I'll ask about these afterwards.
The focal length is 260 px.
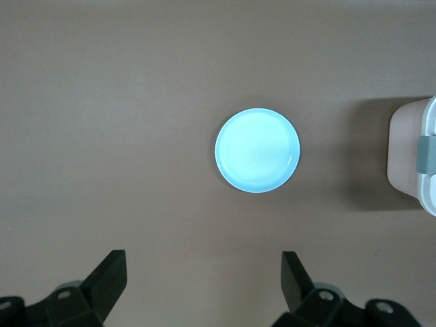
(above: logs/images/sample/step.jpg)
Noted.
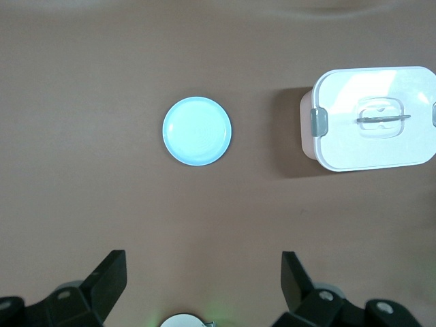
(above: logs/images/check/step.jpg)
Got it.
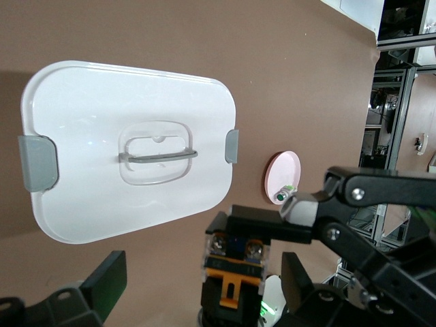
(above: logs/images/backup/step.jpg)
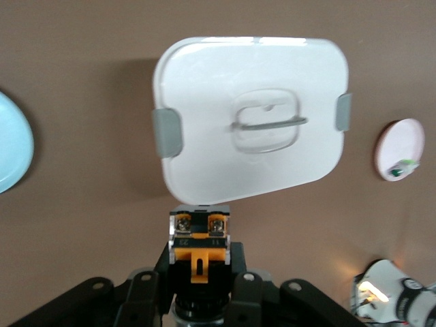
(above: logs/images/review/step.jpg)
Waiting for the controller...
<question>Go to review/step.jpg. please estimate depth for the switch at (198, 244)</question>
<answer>5.1 in</answer>
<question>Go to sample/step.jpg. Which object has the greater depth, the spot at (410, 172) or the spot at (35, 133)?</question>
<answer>the spot at (35, 133)</answer>
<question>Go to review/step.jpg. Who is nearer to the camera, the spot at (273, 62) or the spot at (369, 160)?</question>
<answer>the spot at (273, 62)</answer>
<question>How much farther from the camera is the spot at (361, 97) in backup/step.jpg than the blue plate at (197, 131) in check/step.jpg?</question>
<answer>18.8 in</answer>
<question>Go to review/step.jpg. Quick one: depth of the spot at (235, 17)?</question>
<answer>19.8 in</answer>
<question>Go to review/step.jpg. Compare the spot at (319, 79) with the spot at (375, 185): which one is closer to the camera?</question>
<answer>the spot at (319, 79)</answer>
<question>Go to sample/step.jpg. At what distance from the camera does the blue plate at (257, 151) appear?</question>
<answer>23.3 in</answer>
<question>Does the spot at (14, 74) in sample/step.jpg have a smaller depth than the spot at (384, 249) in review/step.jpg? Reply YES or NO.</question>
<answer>YES</answer>
